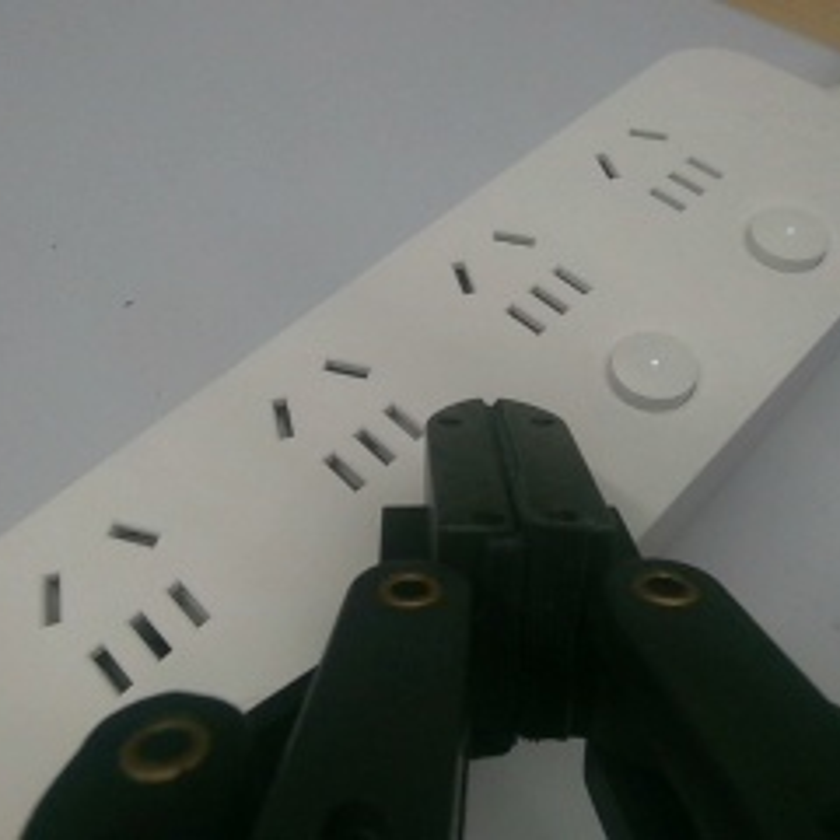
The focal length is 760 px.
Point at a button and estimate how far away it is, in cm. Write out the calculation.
Pixel: (649, 365)
Edge pixels: (610, 371), (698, 371)
Size in pixels = 698 - 610 = 88 px
Physical size ≈ 1.4 cm
Distance from the camera = focal length * physical size / size in pixels = 760 * 1.4 / 88 = 12.1 cm
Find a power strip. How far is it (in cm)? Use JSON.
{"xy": [635, 288], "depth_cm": 13.5}
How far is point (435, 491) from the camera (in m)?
0.08
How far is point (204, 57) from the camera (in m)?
0.23
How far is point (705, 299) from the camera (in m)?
0.13
